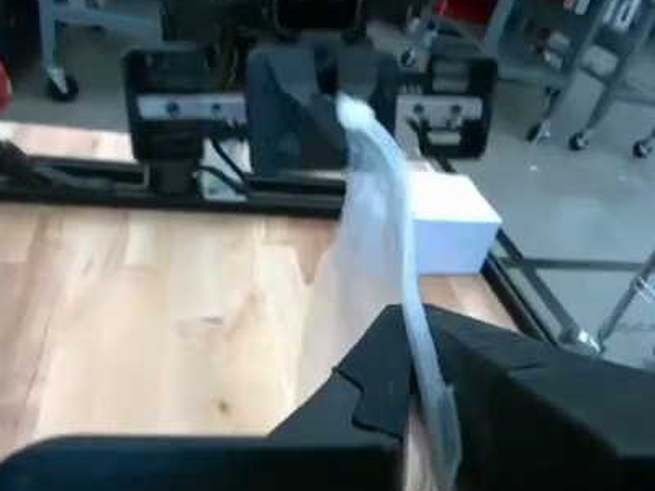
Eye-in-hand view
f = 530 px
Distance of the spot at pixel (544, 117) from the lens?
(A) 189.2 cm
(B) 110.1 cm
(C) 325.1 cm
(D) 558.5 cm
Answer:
C
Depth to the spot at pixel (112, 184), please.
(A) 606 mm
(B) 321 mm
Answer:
A
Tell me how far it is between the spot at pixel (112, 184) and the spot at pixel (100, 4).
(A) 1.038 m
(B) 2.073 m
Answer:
B
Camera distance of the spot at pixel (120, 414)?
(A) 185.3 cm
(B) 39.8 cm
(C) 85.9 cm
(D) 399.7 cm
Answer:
B
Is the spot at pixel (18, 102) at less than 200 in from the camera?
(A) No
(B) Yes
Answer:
B
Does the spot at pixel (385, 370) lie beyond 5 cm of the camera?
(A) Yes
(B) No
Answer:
A
